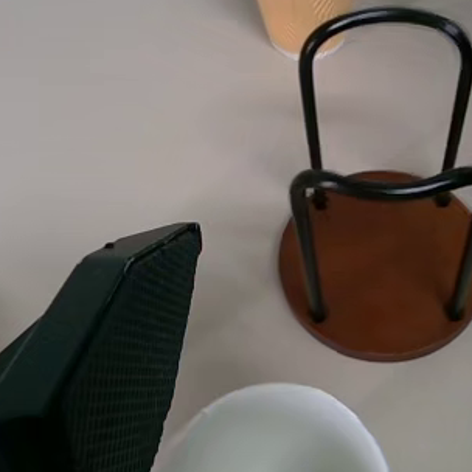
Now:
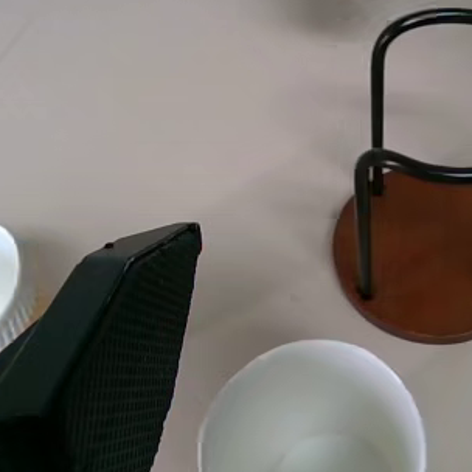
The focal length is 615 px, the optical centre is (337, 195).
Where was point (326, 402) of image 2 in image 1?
[284, 445]
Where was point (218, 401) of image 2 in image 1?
[160, 465]
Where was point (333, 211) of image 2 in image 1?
[275, 231]
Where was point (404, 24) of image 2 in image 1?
[330, 28]
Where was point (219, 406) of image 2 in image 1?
[163, 470]
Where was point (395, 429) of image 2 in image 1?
[359, 467]
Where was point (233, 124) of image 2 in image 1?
[161, 146]
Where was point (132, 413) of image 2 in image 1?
on the gripper
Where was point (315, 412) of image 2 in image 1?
[273, 455]
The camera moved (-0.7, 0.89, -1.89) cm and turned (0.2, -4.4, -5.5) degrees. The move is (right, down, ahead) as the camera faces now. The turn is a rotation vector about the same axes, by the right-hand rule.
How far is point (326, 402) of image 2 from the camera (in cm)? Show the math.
In image 1: (284, 445)
Lens distortion: small
With the camera's turn undone = (284, 445) rotated by (-0.2, 4.4, 5.5) degrees = (308, 442)
Parallax in y = 442 - 402 = 40 px
Pixels from centre = 442 - 195 = 247 px
Depth = (focal length · move down - pixels from centre · move ahead) / parallax = (615 · 0.89 - 247 · (-1.89)) / 40 = (547.35 - (-466.83)) / 40 = 1014.18 / 40 = 25.4 cm
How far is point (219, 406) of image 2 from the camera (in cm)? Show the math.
In image 1: (163, 470)
Lens distortion: small
With the camera's turn undone = (163, 470) rotated by (-0.2, 4.4, 5.5) degrees = (188, 452)
Parallax in y = 452 - 406 = 46 px
Pixels from centre = 452 - 195 = 257 px
Depth = (focal length · move down - pixels from centre · move ahead) / parallax = (615 · 0.89 - 257 · (-1.89)) / 46 = (547.35 - (-485.73)) / 46 = 1033.08 / 46 = 22.5 cm
